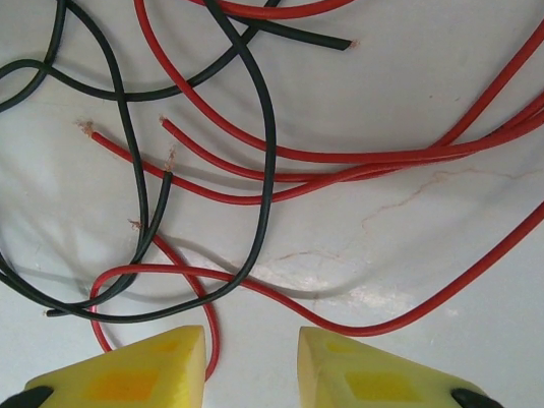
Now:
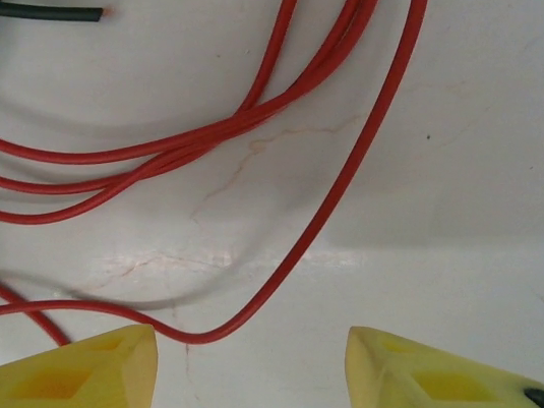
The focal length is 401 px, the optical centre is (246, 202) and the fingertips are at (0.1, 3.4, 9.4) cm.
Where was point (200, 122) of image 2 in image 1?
[399, 147]
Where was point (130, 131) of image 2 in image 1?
[338, 141]
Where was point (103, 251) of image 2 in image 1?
[271, 236]
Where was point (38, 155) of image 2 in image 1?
[253, 141]
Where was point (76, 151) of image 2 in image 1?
[287, 146]
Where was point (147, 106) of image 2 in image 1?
[358, 124]
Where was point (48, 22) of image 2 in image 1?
[299, 43]
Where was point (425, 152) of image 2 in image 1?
out of view
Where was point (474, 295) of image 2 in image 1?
out of view
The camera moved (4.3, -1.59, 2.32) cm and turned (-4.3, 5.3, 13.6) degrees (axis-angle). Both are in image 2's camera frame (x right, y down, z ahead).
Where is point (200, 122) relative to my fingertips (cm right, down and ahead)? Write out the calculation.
Match in image 1: (399, 147)
Lens distortion: small
Without the rotation = (399, 147) rotated by (4.3, -5.3, -13.6) degrees = (340, 88)
Disparity in x = 340 - 200 = 140 px
Pixels from centre = 340 - 246 = 94 px
Depth = (focal length · move right - pixels from centre · move ahead) / disparity = (401 · 4.3 - 94 · 2.32) / 140 = (1724.3 - 218.08) / 140 = 1506.22 / 140 = 10.8 cm
Right of the camera = (x - centre x) · depth / focal length = (200 - 246) · 10.8 / 401 = -1.2 cm
Down from the camera = (y - centre y) · depth / focal length = (122 - 202) · 10.8 / 401 = -2.2 cm
Offset = (right, down, depth) - fingertips = (-1.2, -2.2, 10.8) - (0.1, 3.4, 9.4) = (-1.3, -5.6, 1.4) cm
Between the fingers? no
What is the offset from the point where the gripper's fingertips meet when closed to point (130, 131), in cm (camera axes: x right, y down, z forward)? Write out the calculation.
Match in image 1: (338, 141)
Lens distortion: small
Without the rotation = (338, 141) rotated by (4.3, -5.3, -13.6) degrees = (281, 96)
Disparity in x = 281 - 130 = 151 px
Pixels from centre = 281 - 246 = 35 px
Depth = (focal length · move right - pixels from centre · move ahead) / disparity = (401 · 4.3 - 35 · 2.32) / 151 = (1724.3 - 81.2) / 151 = 1643.1 / 151 = 10.9 cm
Right of the camera = (x - centre x) · depth / focal length = (130 - 246) · 10.9 / 401 = -3.2 cm
Down from the camera = (y - centre y) · depth / focal length = (131 - 202) · 10.9 / 401 = -1.9 cm
Offset = (right, down, depth) - fingertips = (-3.2, -1.9, 10.9) - (0.1, 3.4, 9.4) = (-3.3, -5.3, 1.5) cm
Between the fingers? no
